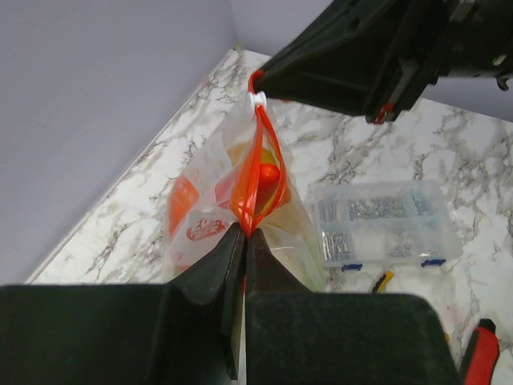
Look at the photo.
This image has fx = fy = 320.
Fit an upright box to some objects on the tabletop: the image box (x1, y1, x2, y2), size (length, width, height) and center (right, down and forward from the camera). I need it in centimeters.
clear plastic organizer box: [313, 180, 463, 270], [21.7, 16.0, 4.4], [20.8, 4.6, 50.3] cm

